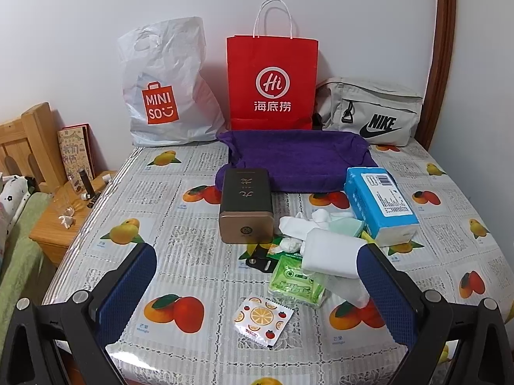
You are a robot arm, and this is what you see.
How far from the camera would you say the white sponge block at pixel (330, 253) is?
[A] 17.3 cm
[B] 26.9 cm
[B] 26.9 cm
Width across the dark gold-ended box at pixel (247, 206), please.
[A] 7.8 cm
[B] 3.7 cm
[A] 7.8 cm
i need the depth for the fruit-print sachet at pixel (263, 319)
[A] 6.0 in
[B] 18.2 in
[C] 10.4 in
[C] 10.4 in
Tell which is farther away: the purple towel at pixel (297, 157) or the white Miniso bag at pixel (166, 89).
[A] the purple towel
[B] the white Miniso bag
[A] the purple towel
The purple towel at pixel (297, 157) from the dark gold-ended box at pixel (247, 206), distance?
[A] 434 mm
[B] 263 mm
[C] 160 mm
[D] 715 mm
[B] 263 mm
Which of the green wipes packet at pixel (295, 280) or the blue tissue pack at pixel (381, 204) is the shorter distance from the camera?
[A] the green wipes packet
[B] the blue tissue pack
[A] the green wipes packet
